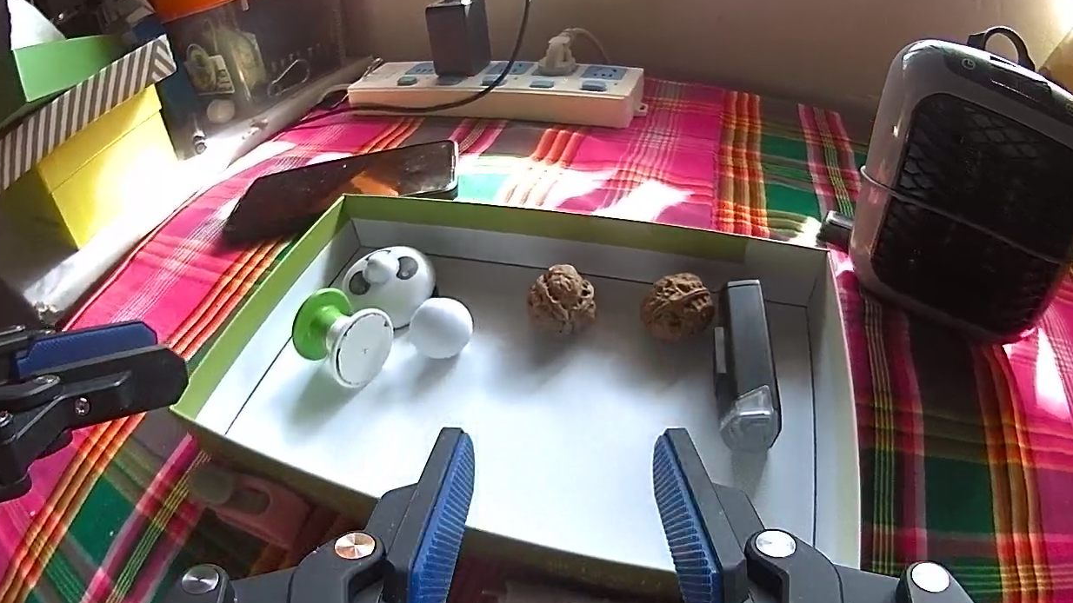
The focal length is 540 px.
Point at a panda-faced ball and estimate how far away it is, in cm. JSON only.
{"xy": [391, 278], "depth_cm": 23.2}
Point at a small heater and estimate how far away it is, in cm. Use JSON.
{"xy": [981, 221], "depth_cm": 17.4}
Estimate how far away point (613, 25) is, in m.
0.477
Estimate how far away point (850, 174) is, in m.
0.332
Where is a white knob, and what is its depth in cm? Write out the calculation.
Position in the image: (442, 328)
Opposite edges: (409, 328), (473, 328)
Size in pixels = 473 - 409 = 64 px
Real size ≈ 2.6 cm
Distance = focal length * real size / size in pixels = 540 * 2.6 / 64 = 21.9 cm
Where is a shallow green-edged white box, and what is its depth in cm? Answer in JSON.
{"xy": [842, 387], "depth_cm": 16.6}
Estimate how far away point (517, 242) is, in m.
0.252
